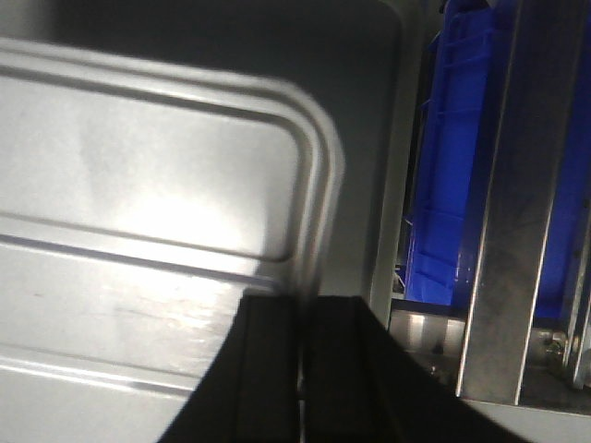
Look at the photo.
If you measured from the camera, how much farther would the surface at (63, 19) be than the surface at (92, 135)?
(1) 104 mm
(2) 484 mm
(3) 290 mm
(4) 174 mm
4
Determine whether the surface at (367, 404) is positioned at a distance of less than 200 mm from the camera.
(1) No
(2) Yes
2
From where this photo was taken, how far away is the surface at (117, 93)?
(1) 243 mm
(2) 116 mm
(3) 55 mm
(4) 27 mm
2
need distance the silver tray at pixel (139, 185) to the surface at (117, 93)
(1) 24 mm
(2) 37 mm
1
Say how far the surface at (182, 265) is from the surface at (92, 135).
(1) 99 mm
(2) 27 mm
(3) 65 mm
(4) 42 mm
4
